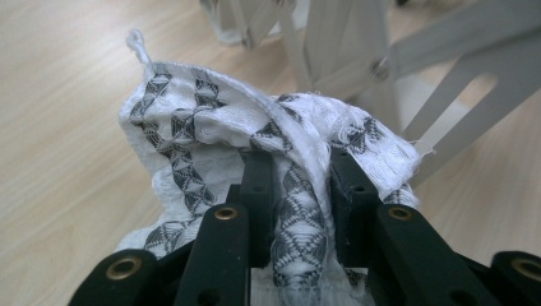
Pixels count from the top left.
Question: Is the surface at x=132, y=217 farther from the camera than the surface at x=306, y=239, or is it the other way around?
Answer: the surface at x=132, y=217

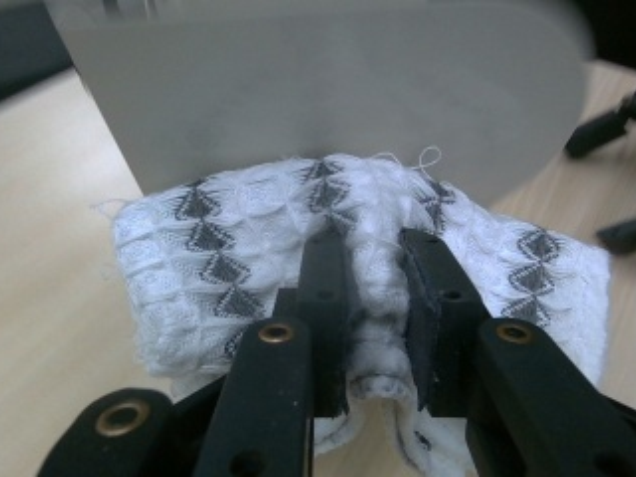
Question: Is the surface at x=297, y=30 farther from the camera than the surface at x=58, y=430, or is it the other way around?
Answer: the surface at x=58, y=430

